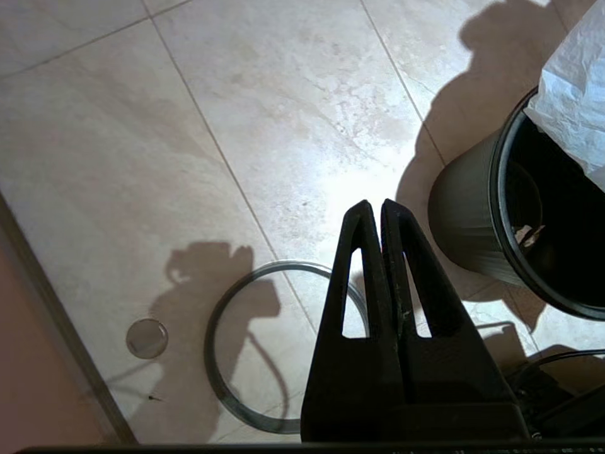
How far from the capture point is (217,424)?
0.63m

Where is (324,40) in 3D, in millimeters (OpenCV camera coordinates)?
(35, -295, 662)

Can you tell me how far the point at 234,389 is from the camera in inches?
24.78

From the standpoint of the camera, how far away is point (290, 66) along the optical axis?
2.159 ft

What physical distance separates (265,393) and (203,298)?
0.17 m

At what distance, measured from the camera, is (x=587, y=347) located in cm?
64.8

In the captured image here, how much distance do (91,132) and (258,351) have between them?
41.0 centimetres

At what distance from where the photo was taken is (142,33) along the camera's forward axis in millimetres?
652

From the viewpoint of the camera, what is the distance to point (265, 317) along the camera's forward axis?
636mm

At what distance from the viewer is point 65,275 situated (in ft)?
2.06

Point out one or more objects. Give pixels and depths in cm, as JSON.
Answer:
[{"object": "bin", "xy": [466, 214], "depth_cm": 47.6}, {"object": "small scrap", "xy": [527, 232], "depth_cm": 62.0}, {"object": "small round disc", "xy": [146, 338], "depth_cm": 62.9}]

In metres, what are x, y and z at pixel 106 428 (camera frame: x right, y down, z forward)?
(-0.265, 0.274, 0.580)

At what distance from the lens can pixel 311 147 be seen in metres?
0.65

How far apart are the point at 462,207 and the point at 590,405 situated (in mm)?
268

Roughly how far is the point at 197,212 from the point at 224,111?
16.1 cm
